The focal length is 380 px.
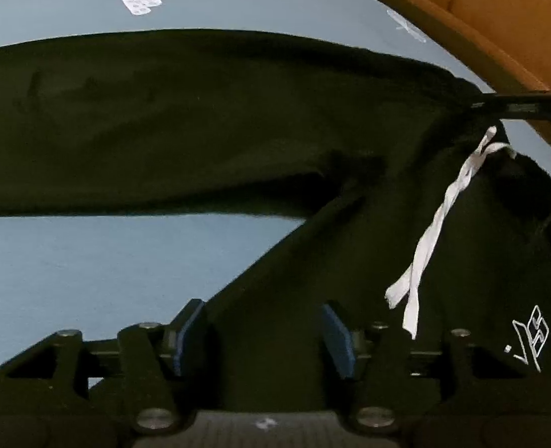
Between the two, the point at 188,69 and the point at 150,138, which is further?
the point at 188,69

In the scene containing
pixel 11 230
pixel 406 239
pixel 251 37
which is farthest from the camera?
pixel 251 37

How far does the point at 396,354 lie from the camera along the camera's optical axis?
3.41 inches

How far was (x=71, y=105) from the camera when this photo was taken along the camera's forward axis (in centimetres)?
27.2

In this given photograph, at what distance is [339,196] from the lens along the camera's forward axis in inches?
10.37

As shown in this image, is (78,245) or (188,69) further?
(188,69)

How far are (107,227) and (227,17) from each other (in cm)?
38.3

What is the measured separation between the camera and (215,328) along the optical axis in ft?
0.578

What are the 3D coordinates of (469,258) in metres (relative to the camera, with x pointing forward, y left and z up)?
(0.266, -0.151, -0.027)

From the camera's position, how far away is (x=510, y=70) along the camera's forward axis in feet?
1.684

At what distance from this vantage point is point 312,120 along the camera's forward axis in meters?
0.325

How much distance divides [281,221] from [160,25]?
32.7cm

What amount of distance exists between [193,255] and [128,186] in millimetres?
66

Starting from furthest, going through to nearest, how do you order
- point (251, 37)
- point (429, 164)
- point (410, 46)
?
point (410, 46)
point (251, 37)
point (429, 164)

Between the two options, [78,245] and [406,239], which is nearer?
[78,245]

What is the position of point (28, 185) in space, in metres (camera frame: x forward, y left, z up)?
(0.215, 0.166, 0.026)

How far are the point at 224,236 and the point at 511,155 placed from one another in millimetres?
353

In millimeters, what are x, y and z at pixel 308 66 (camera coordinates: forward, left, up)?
(393, -37, 175)

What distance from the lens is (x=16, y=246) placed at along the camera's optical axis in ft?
0.651

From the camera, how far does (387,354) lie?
0.286ft

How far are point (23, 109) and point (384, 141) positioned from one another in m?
0.318

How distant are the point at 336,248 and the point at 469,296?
111 mm

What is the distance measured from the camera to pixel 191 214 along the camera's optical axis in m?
0.244
